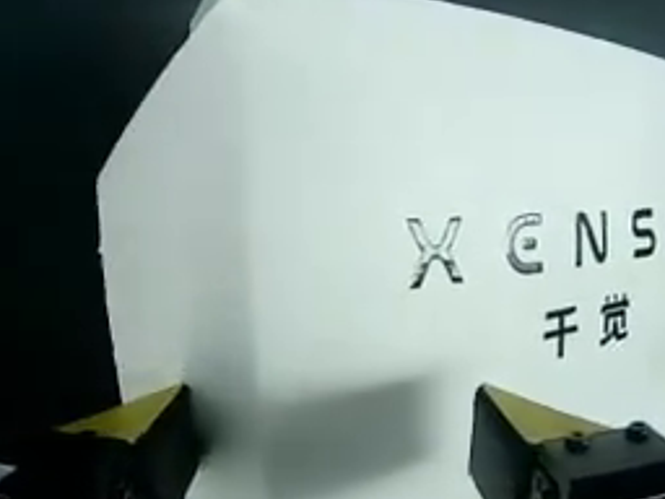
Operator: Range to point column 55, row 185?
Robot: about 12.8 cm
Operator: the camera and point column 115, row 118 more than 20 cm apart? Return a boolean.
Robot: false
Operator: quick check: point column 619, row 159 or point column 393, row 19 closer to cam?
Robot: point column 393, row 19
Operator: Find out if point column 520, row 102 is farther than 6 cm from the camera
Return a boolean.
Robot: true
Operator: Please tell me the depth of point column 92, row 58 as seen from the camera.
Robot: about 12.8 cm
